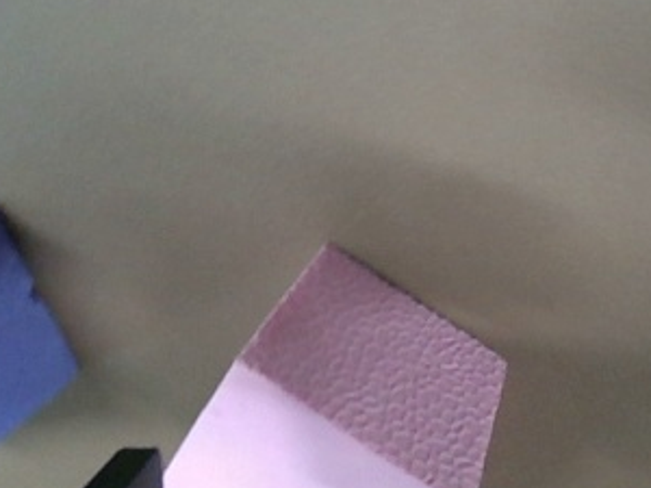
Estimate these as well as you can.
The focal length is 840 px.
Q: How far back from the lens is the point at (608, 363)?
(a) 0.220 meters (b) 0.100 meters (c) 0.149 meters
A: a
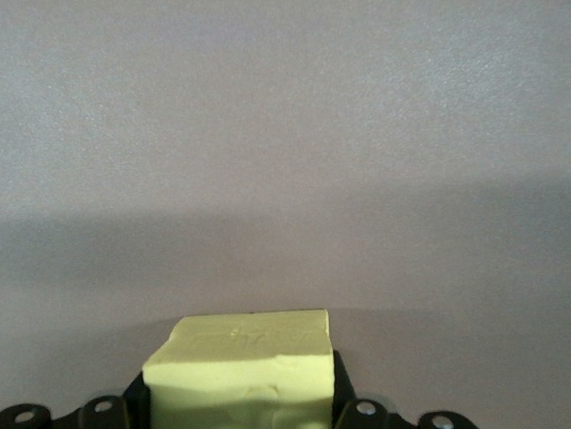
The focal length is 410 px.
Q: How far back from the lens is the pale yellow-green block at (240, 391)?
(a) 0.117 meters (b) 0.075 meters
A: a
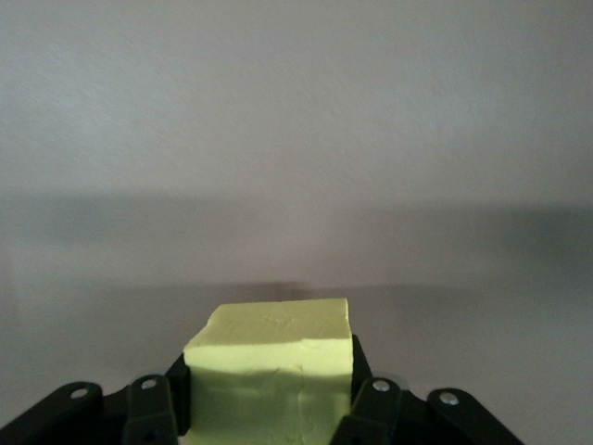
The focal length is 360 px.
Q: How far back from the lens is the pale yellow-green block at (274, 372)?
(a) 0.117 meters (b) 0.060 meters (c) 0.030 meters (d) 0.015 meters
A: a
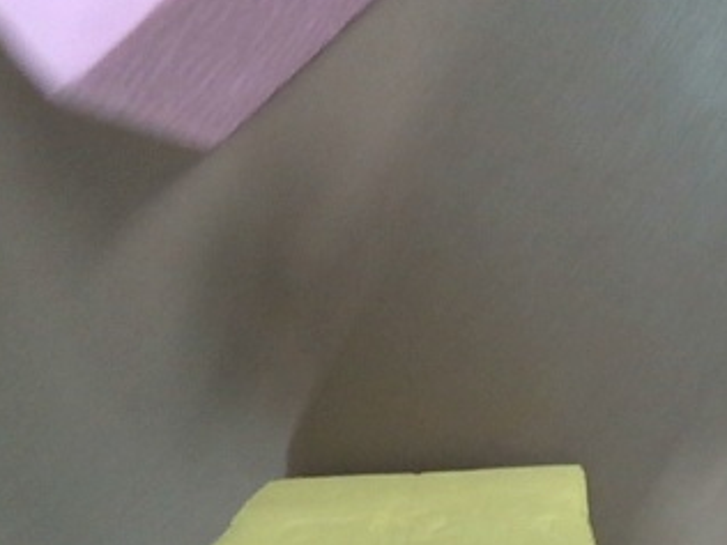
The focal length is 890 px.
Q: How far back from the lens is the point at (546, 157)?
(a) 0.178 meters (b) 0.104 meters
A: a
